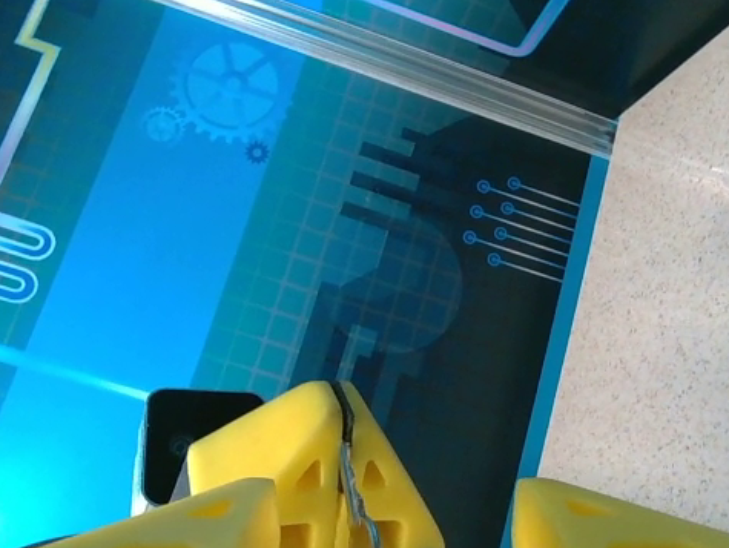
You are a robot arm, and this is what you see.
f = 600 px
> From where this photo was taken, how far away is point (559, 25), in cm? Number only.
66.9
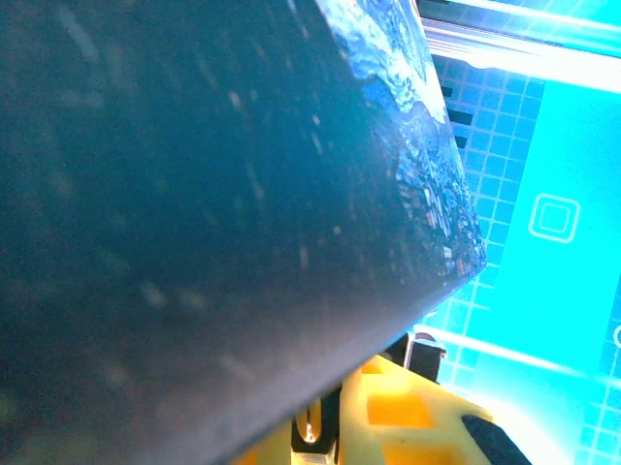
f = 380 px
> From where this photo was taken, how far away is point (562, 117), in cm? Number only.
64.8
